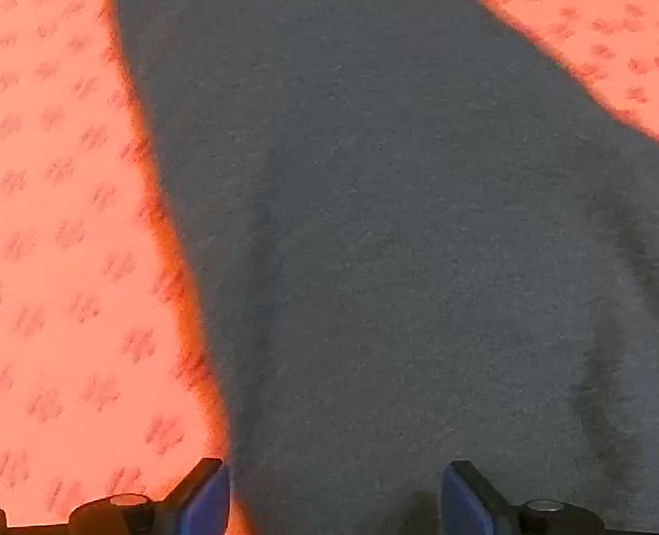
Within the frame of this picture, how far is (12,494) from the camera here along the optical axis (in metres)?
0.170

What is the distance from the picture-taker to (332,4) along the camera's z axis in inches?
10.97

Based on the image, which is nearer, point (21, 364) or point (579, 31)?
point (21, 364)

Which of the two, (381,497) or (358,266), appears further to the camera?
(358,266)

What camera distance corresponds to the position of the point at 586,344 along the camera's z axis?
197 mm

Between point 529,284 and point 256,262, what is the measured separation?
3.37 inches

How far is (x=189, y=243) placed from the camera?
21.2 cm

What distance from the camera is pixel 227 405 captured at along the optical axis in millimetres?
186

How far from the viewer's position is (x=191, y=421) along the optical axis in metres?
0.186

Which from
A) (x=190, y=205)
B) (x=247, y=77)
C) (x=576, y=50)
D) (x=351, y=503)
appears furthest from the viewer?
(x=576, y=50)

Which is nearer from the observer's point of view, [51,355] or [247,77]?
[51,355]

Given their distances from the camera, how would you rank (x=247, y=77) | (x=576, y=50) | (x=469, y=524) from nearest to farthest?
1. (x=469, y=524)
2. (x=247, y=77)
3. (x=576, y=50)

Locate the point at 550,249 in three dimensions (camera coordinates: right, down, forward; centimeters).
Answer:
(7.3, -0.6, 21.5)

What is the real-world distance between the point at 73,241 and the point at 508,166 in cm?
15.3

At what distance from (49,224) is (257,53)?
10.4cm

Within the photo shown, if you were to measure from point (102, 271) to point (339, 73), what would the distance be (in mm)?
116

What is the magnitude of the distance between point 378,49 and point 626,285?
13.4 cm

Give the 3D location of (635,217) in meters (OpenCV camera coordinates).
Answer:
(0.107, -0.018, 0.221)

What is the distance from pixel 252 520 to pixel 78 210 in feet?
0.404

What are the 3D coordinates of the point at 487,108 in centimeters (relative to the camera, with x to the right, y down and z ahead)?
(6.0, -6.1, 25.0)

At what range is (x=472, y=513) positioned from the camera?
10.9 centimetres

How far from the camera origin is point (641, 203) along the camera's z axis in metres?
0.224

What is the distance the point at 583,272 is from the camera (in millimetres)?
211
